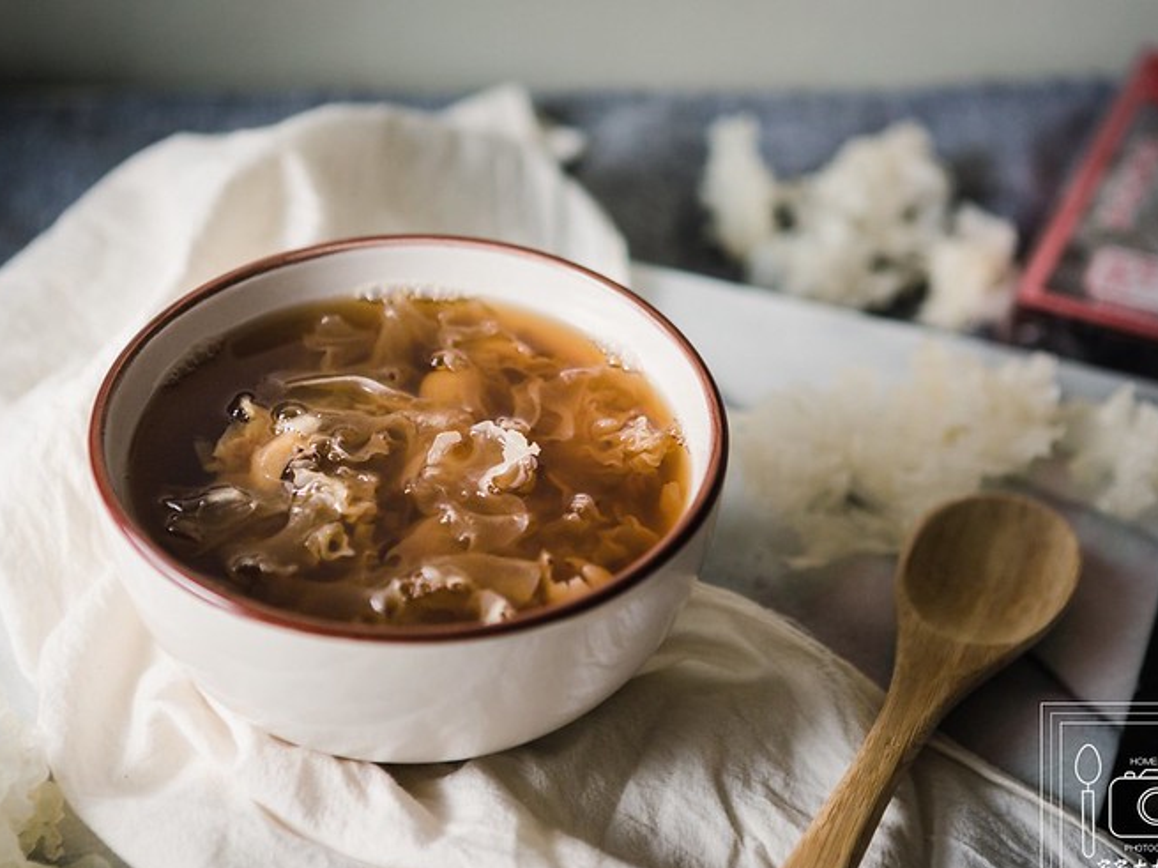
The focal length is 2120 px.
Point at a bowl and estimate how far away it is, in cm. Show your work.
Pixel: (434, 660)
Opposite edges: (115, 559), (720, 490)
Size in pixels = √((720 - 115)² + (559 - 490)²) = 609 px
Real size ≈ 11.6 cm
Depth = focal length × real size / size in pixels = 2120 × 11.6 / 609 = 40.4 cm
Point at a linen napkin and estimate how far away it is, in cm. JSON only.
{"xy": [474, 822], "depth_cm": 41.4}
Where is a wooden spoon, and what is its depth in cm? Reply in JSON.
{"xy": [934, 667], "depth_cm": 45.7}
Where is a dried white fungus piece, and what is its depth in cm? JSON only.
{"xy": [944, 449], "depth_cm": 51.8}
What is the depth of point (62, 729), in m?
0.42
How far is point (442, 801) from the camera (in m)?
0.42
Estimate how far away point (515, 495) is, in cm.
42.9
